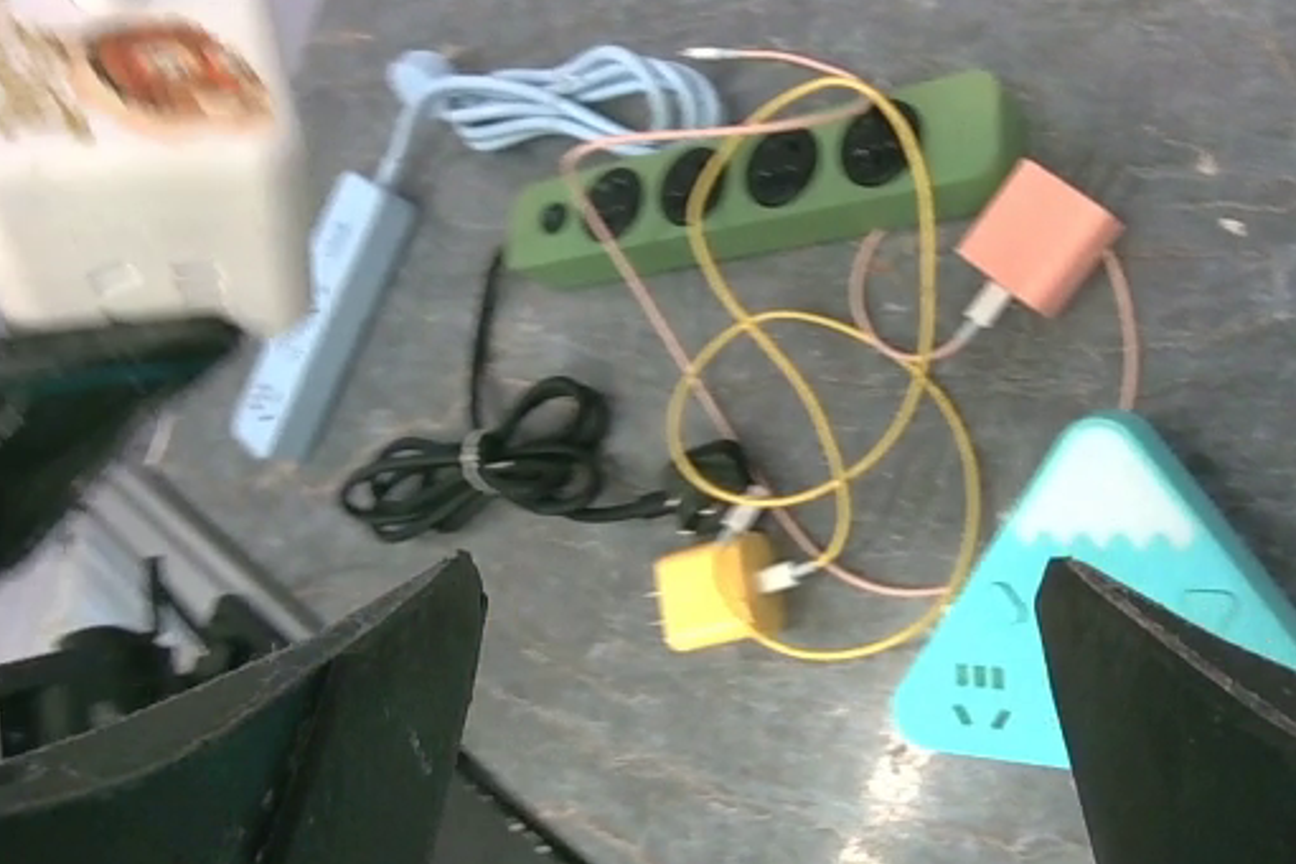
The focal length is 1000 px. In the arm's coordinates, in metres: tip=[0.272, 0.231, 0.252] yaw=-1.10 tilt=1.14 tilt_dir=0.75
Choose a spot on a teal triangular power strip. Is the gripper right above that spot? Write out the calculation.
Teal triangular power strip: pixel (1114, 501)
Where the gripper would land: (1109, 612)
Offset right in the image ≈ 0.014 m
Offset up in the image ≈ 0.033 m
Image right, in the arm's axes = (cos(yaw), sin(yaw)) = (cos(-1.10), sin(-1.10)) = (0.454, -0.891)
Image up, in the arm's axes = (-sin(yaw), cos(yaw)) = (0.891, 0.454)
Move = offset right × image right + offset up × image up = 0.014 × (0.454, -0.891) + 0.033 × (0.891, 0.454) = (0.036, 0.003) m
Target = tip + move = (0.272, 0.231) + (0.036, 0.003) = (0.308, 0.234) m
Length of the move = √(0.036² + 0.003²) = 0.036 m
Lined up (within 0.02 m)? 0.036 ≥ 0.02, so no
